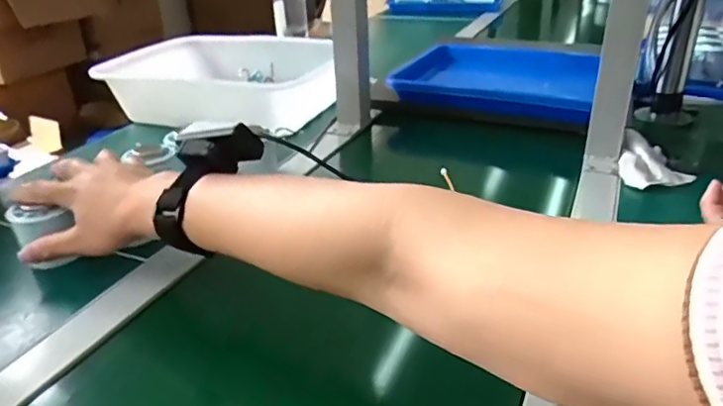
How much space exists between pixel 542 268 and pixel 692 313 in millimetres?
66

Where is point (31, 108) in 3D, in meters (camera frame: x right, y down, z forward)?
(-1.468, -0.420, 2.506)

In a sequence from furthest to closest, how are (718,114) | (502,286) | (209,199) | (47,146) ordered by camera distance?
(47,146), (718,114), (209,199), (502,286)

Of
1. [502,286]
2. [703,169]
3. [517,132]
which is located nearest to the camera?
[502,286]

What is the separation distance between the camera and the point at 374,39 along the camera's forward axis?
1.77 meters

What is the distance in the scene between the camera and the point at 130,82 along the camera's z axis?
0.81 metres

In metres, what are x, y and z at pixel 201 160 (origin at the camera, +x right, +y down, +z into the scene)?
(-0.118, -0.031, 0.414)

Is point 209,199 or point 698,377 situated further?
point 209,199

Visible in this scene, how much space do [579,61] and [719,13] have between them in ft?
2.27

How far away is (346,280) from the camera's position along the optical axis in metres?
0.33

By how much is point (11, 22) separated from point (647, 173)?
256.8 centimetres

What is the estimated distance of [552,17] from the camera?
270.3 centimetres

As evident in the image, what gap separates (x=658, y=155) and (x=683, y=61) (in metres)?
0.11

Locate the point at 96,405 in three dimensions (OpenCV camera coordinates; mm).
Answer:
(-307, 234, 653)

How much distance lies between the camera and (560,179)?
765 mm

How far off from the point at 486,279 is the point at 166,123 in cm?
70.7

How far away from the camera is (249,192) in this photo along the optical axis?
0.37 metres

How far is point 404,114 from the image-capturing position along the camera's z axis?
0.85 m

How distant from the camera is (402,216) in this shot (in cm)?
29.8

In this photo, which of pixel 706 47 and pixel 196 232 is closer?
pixel 196 232

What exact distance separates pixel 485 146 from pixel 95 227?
0.56 metres

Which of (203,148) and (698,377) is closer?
(698,377)

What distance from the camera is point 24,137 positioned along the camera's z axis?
7.527 ft
